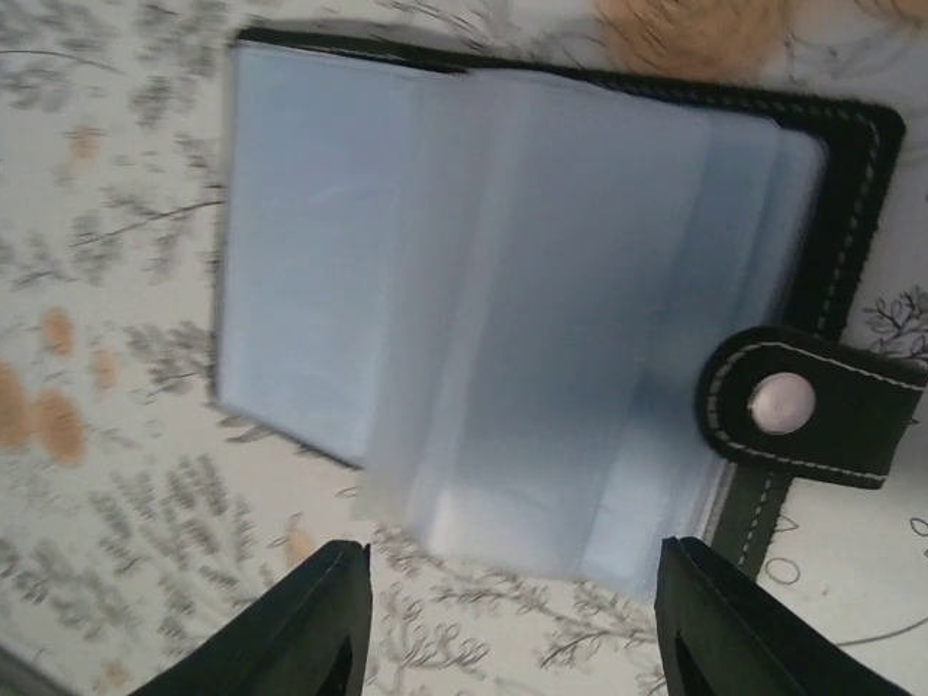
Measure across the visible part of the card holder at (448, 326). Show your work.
Actual size ~ 10.5 cm
Opposite edges: (532, 570), (597, 71)
Size in pixels = sqrt((597 - 532)**2 + (570 - 71)**2) = 503 px
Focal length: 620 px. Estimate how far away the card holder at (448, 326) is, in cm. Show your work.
Distance = focal length * actual size / size in pixels = 620 * 10.5 / 503 = 12.9 cm
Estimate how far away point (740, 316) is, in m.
0.115
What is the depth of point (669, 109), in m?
0.115
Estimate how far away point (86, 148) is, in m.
0.200
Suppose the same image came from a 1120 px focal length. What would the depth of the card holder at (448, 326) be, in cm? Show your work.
Distance = focal length * actual size / size in pixels = 1120 * 10.5 / 503 = 23.4 cm
